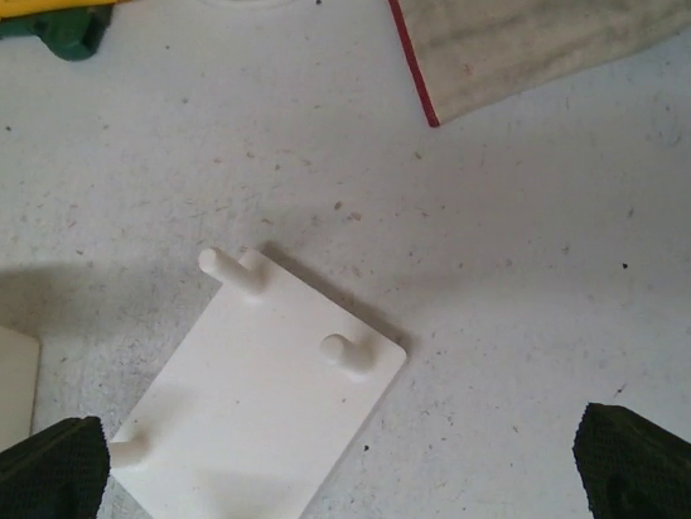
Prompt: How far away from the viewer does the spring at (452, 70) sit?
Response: Can't see any spring

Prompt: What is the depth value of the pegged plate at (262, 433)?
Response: 271 millimeters

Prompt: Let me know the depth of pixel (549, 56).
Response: 299 millimeters

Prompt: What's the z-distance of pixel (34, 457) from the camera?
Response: 74 millimeters

